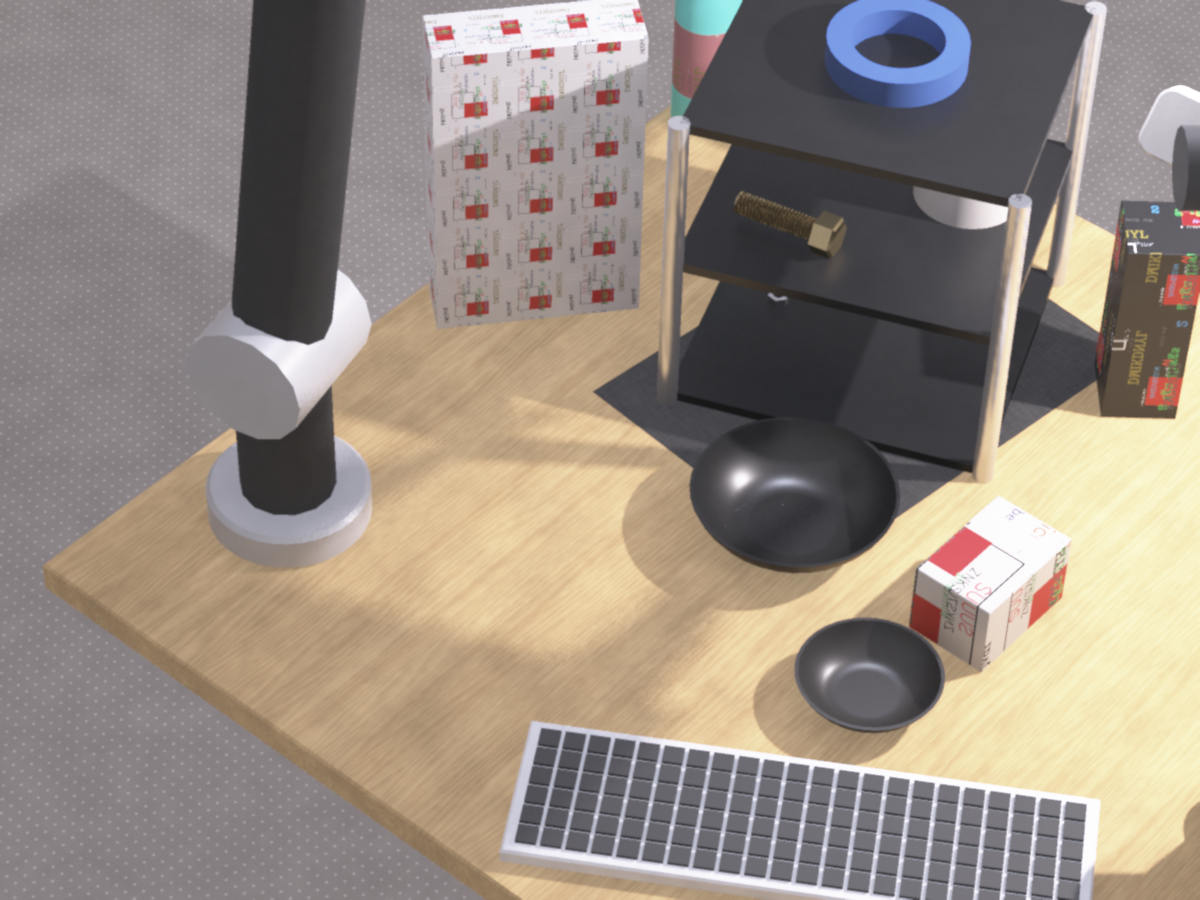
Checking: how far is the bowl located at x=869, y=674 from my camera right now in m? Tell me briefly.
Maybe 2.65m.
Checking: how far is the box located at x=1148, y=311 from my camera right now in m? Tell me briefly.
Maybe 2.78m.
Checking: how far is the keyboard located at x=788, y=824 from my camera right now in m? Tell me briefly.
Maybe 2.53m.
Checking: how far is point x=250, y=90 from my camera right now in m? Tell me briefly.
Maybe 2.43m.
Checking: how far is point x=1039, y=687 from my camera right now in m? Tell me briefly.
Maybe 2.65m.
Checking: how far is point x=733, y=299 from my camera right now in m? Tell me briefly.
Maybe 2.95m.
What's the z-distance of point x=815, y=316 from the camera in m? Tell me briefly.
Approximately 2.94m.
